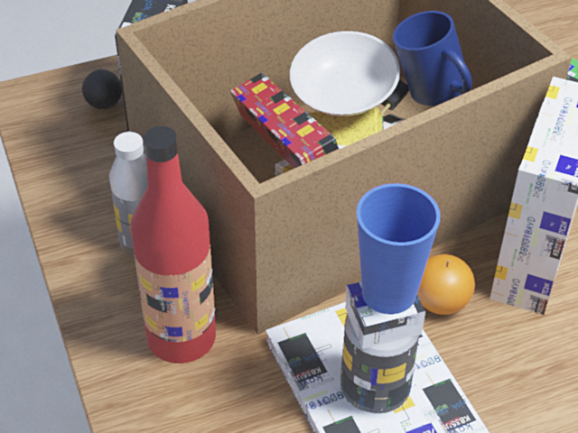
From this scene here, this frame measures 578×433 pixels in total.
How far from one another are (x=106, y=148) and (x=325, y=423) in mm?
495

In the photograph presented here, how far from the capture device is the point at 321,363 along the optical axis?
3.942 ft

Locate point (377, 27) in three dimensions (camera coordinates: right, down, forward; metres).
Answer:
(0.114, -0.246, 1.473)

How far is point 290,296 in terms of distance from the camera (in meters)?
1.233

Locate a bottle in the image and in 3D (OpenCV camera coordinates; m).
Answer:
(172, 257), at (-0.112, 0.039, 1.090)

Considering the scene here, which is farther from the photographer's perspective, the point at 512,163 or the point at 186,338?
the point at 512,163

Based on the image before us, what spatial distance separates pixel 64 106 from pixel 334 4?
0.383 m

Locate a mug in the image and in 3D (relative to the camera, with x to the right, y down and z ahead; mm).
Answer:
[433,63], at (159, -168, 1245)

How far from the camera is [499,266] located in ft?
4.062

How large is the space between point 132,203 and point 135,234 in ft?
0.535

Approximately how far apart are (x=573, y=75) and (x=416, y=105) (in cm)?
20.9

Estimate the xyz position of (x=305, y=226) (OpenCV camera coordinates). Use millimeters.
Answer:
(17, 11, 1162)

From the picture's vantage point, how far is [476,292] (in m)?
1.290

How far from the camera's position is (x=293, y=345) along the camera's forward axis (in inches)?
47.91

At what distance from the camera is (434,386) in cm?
118.3

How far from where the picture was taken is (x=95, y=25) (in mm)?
2688

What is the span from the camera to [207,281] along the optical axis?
3.781 feet

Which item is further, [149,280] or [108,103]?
[108,103]

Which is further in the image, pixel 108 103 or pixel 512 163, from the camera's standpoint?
pixel 108 103
